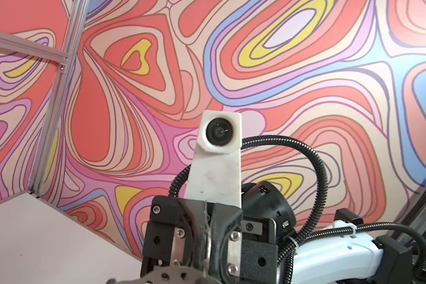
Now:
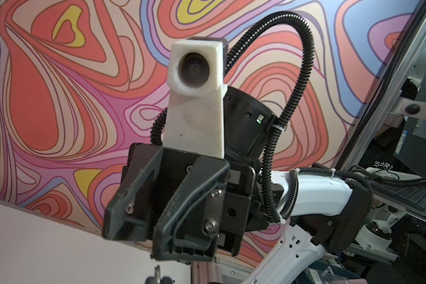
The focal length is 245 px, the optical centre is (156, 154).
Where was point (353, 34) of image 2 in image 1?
[424, 100]
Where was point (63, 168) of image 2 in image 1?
[107, 181]
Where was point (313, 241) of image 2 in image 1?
moved
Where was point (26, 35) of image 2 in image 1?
[99, 59]
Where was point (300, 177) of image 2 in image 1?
moved
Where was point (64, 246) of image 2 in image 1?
[95, 256]
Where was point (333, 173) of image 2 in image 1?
moved
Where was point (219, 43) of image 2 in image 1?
moved
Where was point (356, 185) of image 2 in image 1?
moved
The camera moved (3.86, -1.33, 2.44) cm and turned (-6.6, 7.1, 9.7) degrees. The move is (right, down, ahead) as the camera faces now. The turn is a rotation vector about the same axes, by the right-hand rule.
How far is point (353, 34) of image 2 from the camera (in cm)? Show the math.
Match in image 1: (424, 100)
Lens distortion: small, but non-square pixels can throw off triangulation
Depth ≈ 57.2 cm
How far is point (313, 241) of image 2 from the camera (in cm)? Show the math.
Match in image 1: it moved, so can't triangulate
Depth ≈ 43.3 cm
